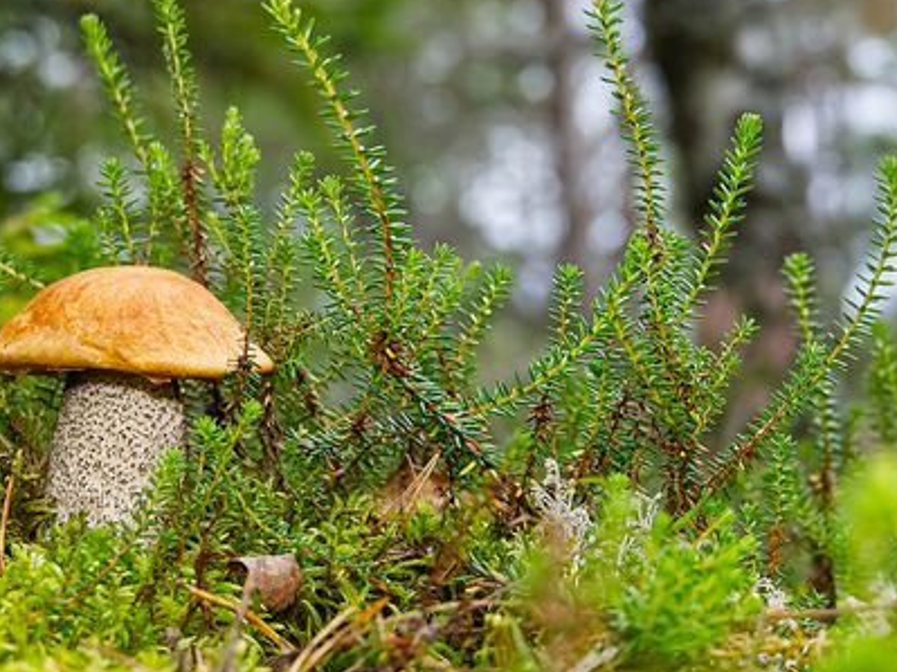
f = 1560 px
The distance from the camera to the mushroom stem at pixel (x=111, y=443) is 463mm.
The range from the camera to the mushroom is 467mm.
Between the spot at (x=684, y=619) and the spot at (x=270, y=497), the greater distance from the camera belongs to the spot at (x=270, y=497).
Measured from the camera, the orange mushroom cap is 433mm away.
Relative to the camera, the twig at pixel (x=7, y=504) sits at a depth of 449mm.
